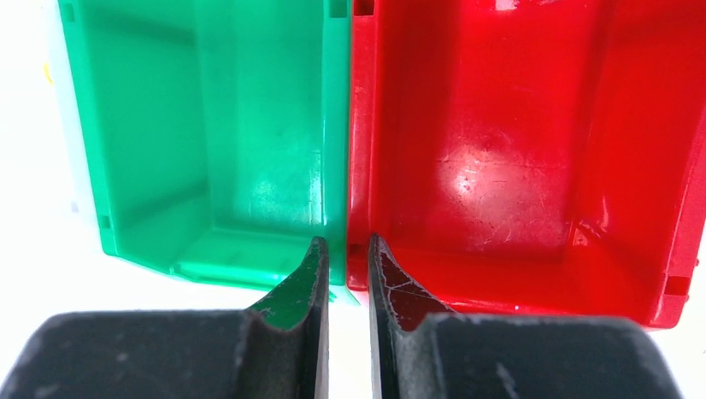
Prompt: How distant is pixel (x=276, y=94) from pixel (x=623, y=270) (inches)? Reply in plain English.
Response: The distance is about 7.8 inches.

Prompt: What's the range from the camera to pixel (x=276, y=94) (inches)? Reply in plain English.
Response: 8.7 inches or so.

Prompt: Could you tell me how far apart pixel (x=648, y=174) and pixel (x=618, y=19) really are (inches)? Reply in plain English.
Response: Approximately 3.1 inches.

